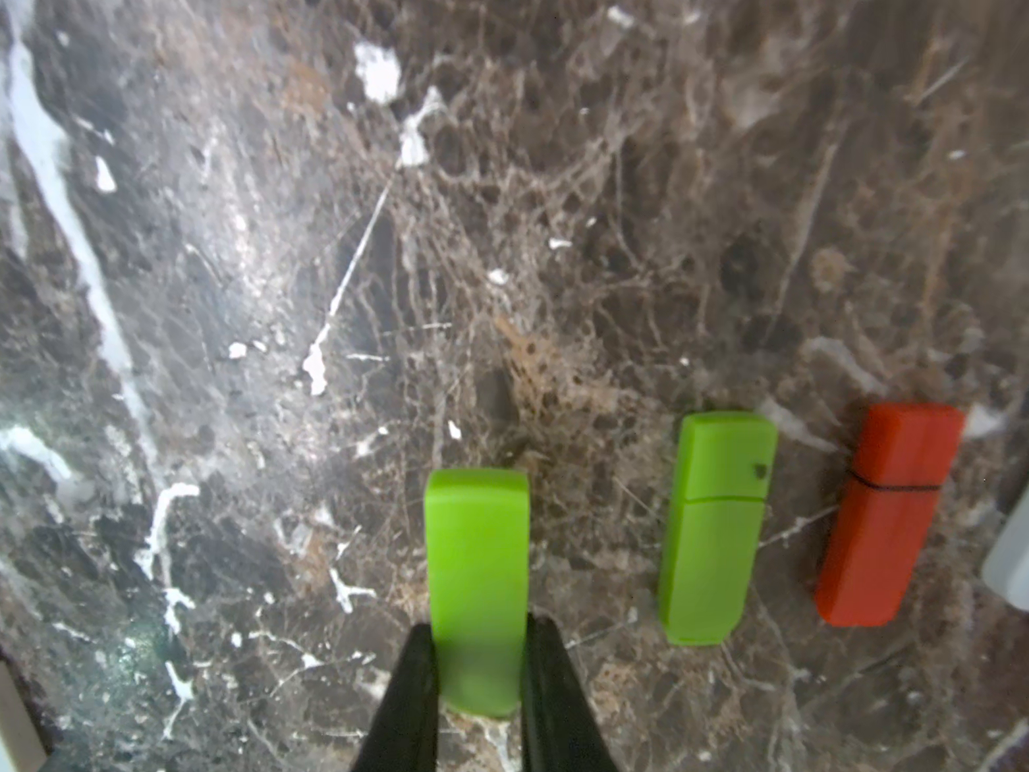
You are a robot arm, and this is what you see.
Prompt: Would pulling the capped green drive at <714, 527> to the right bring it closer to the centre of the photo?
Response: no

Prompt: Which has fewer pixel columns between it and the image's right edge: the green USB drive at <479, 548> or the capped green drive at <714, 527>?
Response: the capped green drive

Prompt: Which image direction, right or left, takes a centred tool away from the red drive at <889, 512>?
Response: left

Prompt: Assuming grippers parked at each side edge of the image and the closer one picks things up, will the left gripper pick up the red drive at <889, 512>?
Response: no

